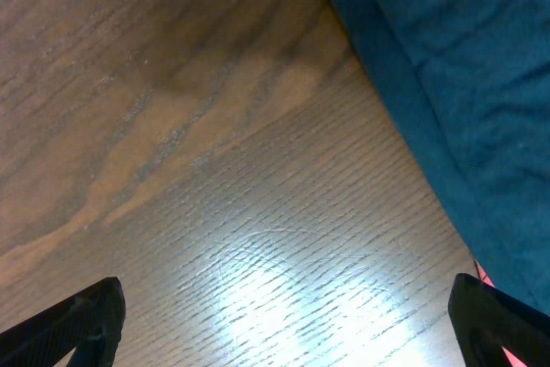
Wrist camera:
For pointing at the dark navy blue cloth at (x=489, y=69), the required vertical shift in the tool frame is up.
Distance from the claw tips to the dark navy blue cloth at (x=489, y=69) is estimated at 150 mm.
